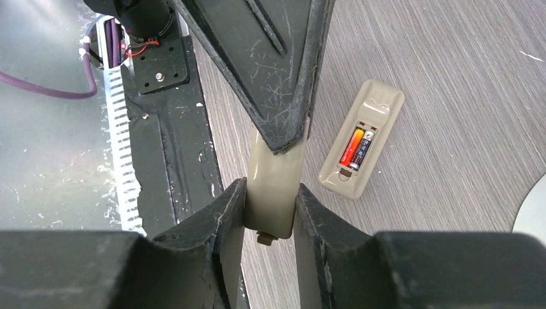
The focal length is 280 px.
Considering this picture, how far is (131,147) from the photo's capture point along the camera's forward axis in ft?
1.129

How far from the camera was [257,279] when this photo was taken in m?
0.295

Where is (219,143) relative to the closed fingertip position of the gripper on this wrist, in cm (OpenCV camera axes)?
(-6.3, -3.1, 18.4)

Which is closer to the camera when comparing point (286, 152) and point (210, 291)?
point (210, 291)

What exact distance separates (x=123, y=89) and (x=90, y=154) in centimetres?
9.2

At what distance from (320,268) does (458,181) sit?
0.290 metres

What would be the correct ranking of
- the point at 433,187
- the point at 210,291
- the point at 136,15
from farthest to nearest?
the point at 136,15 > the point at 433,187 > the point at 210,291

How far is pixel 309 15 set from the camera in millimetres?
100

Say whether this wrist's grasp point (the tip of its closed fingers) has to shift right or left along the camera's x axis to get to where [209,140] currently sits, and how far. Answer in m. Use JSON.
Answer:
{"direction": "left", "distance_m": 0.075}

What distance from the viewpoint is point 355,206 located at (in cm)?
29.8

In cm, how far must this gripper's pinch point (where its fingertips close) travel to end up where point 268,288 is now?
18.8

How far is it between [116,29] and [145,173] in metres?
0.219

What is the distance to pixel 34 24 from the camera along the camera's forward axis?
0.410m

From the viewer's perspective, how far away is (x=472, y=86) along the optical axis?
1.013 ft

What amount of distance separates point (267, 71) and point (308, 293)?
0.079 meters

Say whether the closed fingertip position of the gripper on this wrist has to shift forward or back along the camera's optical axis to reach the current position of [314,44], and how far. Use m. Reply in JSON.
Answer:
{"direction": "back", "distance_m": 0.048}

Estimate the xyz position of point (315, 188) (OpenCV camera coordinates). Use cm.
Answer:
(4.5, 3.6, 30.8)

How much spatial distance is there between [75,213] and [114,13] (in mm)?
237

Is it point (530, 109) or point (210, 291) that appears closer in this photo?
point (210, 291)

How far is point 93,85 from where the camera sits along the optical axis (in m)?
0.369

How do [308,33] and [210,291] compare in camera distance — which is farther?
[308,33]

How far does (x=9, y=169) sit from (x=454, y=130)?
0.547 metres

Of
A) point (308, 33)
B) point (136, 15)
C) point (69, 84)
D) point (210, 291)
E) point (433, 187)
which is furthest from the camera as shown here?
point (69, 84)

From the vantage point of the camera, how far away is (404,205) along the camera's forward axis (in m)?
0.292

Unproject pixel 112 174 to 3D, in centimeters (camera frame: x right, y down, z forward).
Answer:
(-19.8, 2.3, 33.9)

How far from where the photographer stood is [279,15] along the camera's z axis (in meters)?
0.102

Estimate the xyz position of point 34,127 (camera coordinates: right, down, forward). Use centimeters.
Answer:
(-32.1, -3.7, 36.8)
